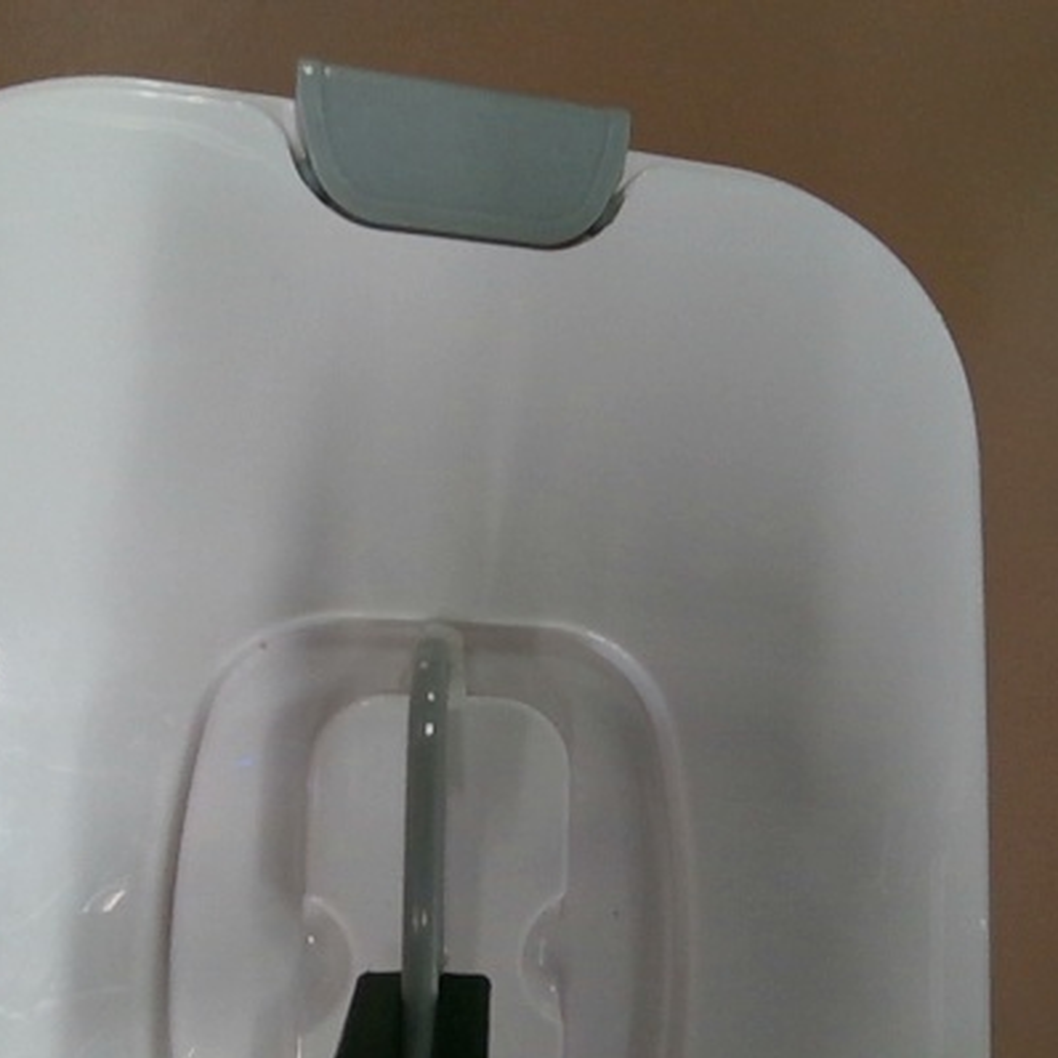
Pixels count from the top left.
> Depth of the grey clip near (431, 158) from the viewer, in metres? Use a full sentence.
The distance between the lens and the grey clip near (431, 158) is 0.190 metres.
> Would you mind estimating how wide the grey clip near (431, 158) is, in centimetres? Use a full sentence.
To grasp the grey clip near (431, 158), the gripper must open about 2.7 centimetres.
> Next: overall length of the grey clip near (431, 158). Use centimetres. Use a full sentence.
The overall length of the grey clip near (431, 158) works out to 5.8 centimetres.
